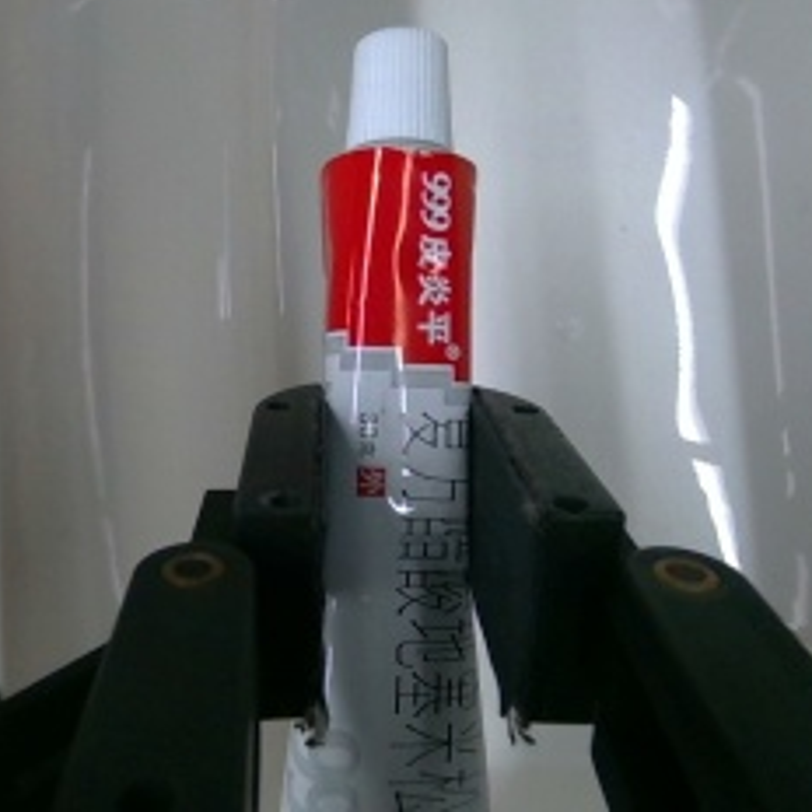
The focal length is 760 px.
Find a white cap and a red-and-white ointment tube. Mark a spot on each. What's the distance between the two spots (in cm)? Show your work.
White cap: pixel (397, 92), depth ≈ 10.9 cm
Red-and-white ointment tube: pixel (393, 754), depth ≈ 9.0 cm
Offset across the image ≈ 8.6 cm
Depth offset = 10.9 - 9.0 = 1.9 cm
Straight-line distance = √(offset across the image² + depth offset²) = √(8.6² + 1.9²) = 8.8 cm
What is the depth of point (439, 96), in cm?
11.2
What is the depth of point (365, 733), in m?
0.09
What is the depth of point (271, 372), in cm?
20.9
